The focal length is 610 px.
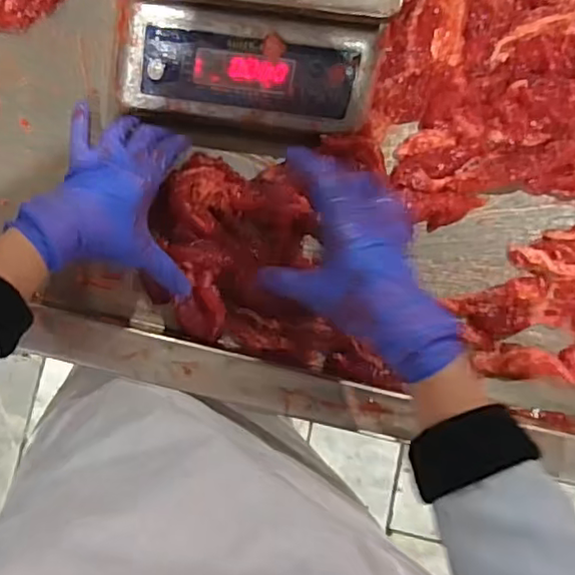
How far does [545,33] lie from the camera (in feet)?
1.943

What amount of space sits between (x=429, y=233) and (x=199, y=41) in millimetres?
272

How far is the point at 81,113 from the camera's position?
488 millimetres

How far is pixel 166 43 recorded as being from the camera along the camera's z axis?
48.8 centimetres

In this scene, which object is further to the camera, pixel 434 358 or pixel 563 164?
pixel 563 164

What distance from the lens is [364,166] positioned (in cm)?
56.0

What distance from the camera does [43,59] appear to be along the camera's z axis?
1.742 ft

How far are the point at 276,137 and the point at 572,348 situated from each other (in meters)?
0.321

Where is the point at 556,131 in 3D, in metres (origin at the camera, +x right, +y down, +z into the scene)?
(0.240, -0.147, 0.603)

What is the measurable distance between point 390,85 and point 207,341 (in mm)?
297

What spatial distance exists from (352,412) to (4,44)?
1.507ft

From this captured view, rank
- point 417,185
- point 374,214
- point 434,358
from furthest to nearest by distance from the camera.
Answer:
point 417,185
point 374,214
point 434,358

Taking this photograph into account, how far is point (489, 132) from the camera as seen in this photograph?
0.600m

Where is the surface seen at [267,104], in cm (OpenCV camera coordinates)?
(-2.0, -16.5, 53.5)

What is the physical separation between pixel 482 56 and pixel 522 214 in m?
0.153

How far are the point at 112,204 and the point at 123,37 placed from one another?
0.525 feet

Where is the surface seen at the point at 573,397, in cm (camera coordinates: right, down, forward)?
(24.4, 9.2, 60.7)

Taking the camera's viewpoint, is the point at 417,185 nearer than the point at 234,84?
No

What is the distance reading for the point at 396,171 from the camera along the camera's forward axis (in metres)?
0.590

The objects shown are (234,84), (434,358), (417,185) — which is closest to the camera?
(434,358)

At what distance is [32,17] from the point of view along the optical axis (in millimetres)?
527

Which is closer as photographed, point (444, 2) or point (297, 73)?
point (297, 73)

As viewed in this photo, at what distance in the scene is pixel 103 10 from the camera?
0.547m
